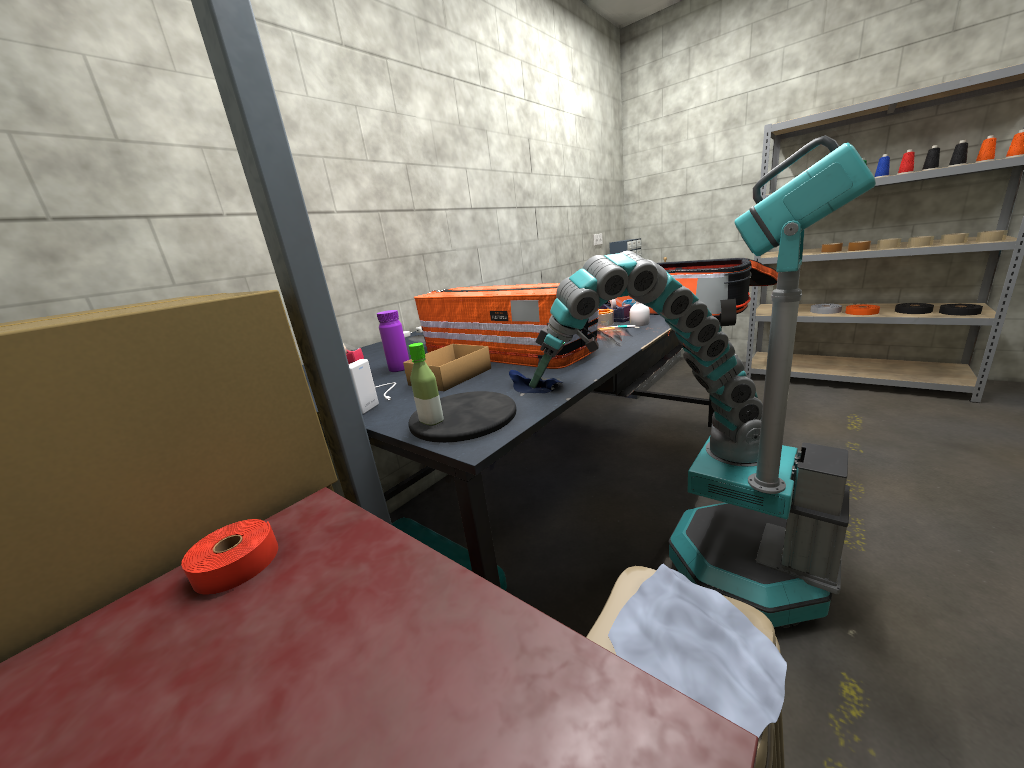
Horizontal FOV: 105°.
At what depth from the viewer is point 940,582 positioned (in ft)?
4.209

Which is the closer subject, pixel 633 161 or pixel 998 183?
pixel 998 183

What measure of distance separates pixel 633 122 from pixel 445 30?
6.627 ft

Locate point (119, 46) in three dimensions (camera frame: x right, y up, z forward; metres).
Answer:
(-1.084, 0.932, 1.093)

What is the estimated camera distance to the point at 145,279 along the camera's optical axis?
1.190 m

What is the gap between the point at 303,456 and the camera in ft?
2.470

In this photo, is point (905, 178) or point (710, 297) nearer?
point (710, 297)

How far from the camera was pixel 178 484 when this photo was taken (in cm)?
60.7

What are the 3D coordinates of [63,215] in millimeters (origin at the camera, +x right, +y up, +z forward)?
(-1191, 448, 1051)

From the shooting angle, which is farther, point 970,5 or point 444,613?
point 970,5

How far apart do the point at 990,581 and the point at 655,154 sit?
328.2 centimetres

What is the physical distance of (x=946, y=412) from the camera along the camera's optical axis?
2249 millimetres

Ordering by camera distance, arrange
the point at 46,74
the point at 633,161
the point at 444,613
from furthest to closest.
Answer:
the point at 633,161
the point at 46,74
the point at 444,613

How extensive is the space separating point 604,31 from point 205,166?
3.117 meters

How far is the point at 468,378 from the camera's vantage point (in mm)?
1117

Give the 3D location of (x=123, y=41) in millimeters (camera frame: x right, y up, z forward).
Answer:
(-1077, 950, 1098)

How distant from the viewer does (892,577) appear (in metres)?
1.320

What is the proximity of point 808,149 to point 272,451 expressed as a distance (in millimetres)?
1210

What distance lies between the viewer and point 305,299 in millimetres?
728

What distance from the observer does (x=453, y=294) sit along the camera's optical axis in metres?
1.331

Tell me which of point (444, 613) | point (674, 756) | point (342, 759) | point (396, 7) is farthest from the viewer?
point (396, 7)

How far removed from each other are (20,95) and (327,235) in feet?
2.564

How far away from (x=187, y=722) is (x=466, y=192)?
221.1 cm
